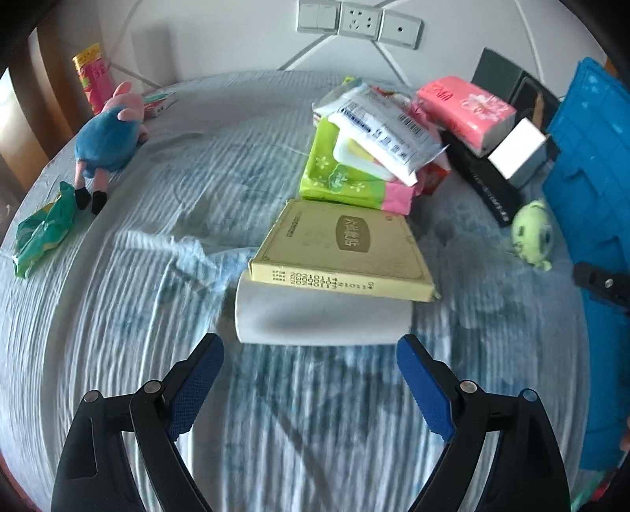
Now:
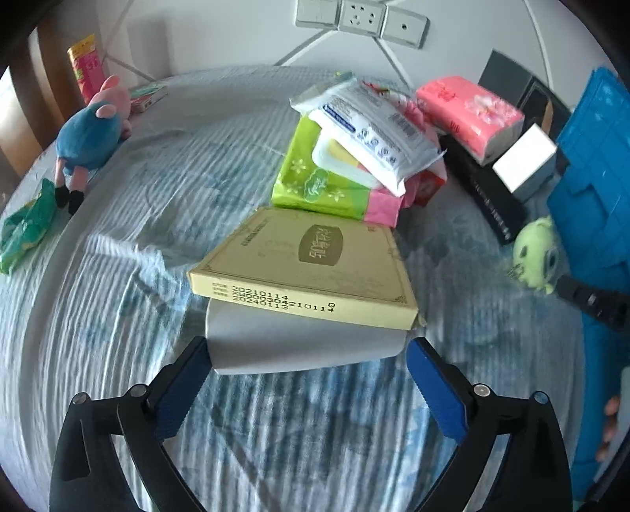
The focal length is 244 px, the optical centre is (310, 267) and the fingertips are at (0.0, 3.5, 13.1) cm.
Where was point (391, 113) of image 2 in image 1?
[398, 114]
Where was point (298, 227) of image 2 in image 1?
[329, 218]
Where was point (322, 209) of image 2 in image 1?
[345, 200]
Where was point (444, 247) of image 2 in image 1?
[451, 230]
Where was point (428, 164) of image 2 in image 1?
[434, 157]
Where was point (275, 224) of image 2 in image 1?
[308, 216]
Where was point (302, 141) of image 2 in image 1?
[323, 141]
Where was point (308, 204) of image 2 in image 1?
[333, 195]
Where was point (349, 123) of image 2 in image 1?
[365, 124]
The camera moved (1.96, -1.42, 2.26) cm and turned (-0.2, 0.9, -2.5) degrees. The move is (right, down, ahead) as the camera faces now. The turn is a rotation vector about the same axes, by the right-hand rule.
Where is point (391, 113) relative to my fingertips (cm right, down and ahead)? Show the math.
In image 1: (398, 114)
Lens distortion: too large to triangulate
Depth ≈ 15.8 cm
Right of the camera ≈ 6.4 cm
Down from the camera ≈ -12.2 cm
From the fingertips = (right, down, depth) - fingertips = (6.4, -12.2, 15.8) - (0.0, 3.5, 13.1) = (6.4, -15.7, 2.7) cm
Between the fingers? no
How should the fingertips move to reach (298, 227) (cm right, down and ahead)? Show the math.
In image 1: (329, 218)
Lens distortion: small
With the camera's turn undone = (329, 218) rotated by (0.2, -0.9, 2.5) degrees = (327, 218)
Shift in x = 327 - 298 = 29 px
Pixels from centre = 327 - 310 = 17 px
Depth = (focal length * move right - pixels from centre * move ahead) / shift = (244 * 1.96 - 17 * 2.26) / 29 = (478.24 - 38.42) / 29 = 439.82 / 29 = 15.2 cm
Right of the camera = (x - centre x) * depth / focal length = (298 - 310) * 15.2 / 244 = -0.7 cm
Down from the camera = (y - centre y) * depth / focal length = (227 - 267) * 15.2 / 244 = -2.5 cm
From the fingertips = (right, down, depth) - fingertips = (-0.7, -2.5, 15.2) - (0.0, 3.5, 13.1) = (-0.7, -6.0, 2.1) cm
Between the fingers? no
